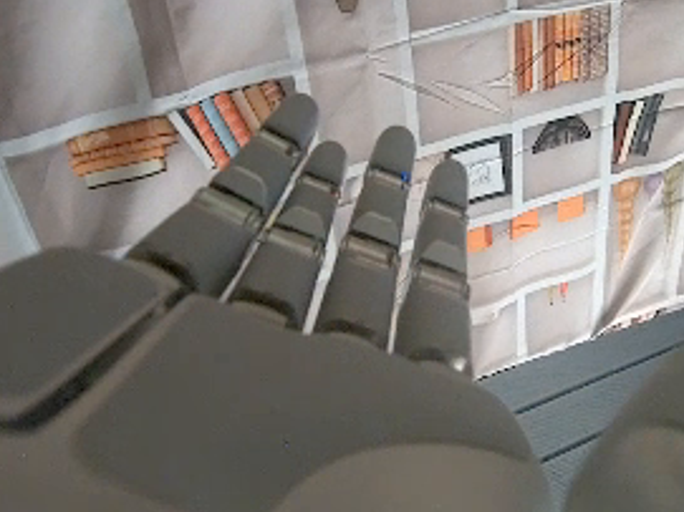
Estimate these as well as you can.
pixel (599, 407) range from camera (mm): 1942
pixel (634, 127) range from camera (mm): 920
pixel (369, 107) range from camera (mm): 788
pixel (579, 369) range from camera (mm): 2088
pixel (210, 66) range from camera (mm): 710
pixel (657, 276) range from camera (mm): 1093
